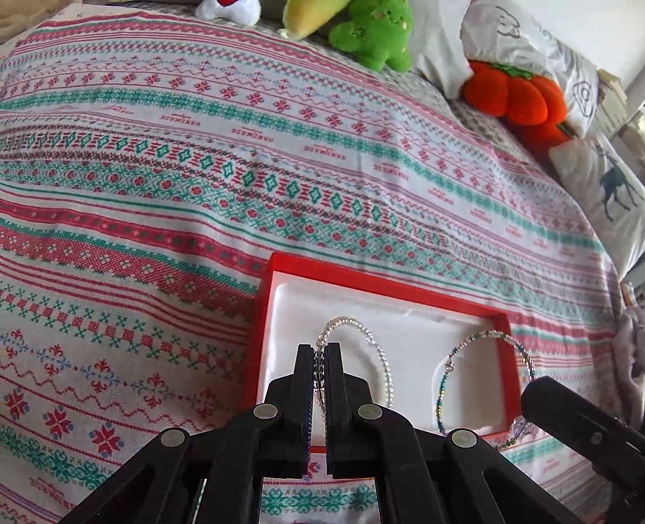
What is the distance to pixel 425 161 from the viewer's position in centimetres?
32.5

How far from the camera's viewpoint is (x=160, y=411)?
0.123 m

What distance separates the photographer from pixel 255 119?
264 millimetres

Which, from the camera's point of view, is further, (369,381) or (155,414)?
(369,381)

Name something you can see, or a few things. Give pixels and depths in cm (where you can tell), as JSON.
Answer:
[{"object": "orange pumpkin", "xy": [512, 96], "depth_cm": 53.5}, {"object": "clear beaded bracelet", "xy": [372, 342]}, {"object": "deer pillow", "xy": [604, 189]}, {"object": "red box", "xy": [363, 278], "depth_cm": 16.6}]

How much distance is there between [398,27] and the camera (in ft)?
1.259

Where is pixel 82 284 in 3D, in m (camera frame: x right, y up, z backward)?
(-0.142, -0.008, -0.133)

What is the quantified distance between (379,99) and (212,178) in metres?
0.240

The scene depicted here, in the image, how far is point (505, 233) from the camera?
13.85 inches

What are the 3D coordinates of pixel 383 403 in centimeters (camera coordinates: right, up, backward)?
(3.4, -7.4, -15.2)

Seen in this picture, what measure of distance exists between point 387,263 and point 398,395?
11.1 cm

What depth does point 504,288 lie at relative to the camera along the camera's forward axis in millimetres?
295

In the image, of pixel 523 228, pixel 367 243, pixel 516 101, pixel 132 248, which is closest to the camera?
pixel 132 248

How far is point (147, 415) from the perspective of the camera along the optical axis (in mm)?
117

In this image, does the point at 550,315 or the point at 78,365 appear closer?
the point at 78,365

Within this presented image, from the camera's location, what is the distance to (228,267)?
18.7 cm

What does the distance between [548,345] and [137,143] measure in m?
0.477

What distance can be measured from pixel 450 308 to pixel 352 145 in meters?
0.194
